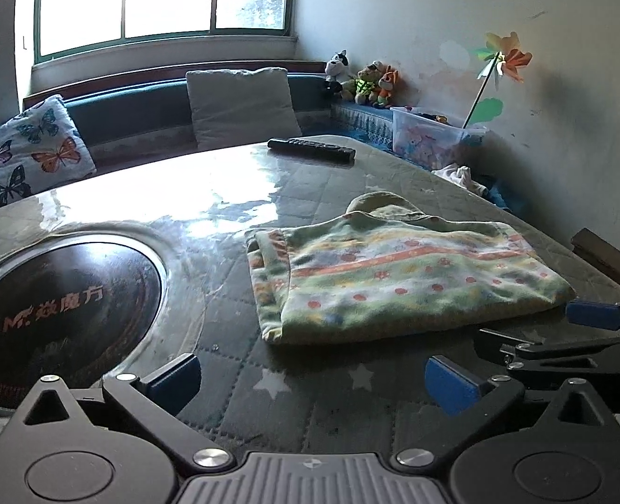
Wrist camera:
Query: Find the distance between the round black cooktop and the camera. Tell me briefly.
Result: Its depth is about 26 cm.
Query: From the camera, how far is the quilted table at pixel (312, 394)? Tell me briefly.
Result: About 21 cm.
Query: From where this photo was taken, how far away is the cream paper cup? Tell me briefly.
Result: I don't see any cream paper cup in this image.
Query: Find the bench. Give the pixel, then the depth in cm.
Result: (140, 108), 158 cm
